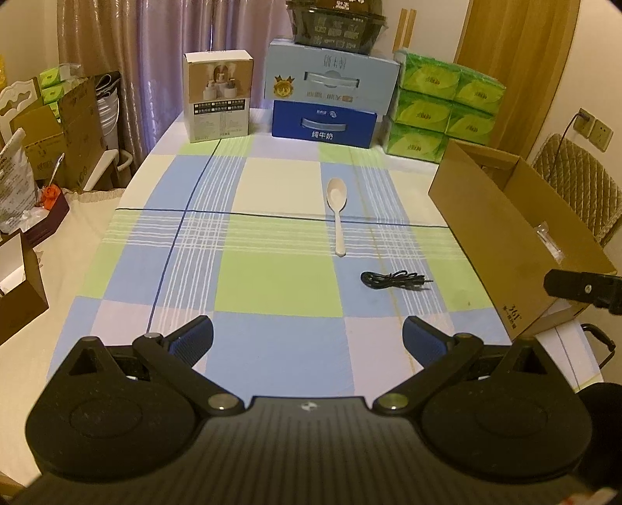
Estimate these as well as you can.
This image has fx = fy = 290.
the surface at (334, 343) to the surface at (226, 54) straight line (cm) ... 56.1
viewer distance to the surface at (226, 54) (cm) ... 47.7
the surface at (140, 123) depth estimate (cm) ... 135.3
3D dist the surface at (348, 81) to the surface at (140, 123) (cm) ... 138.8
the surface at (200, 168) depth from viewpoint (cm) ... 49.8
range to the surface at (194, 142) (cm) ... 55.8
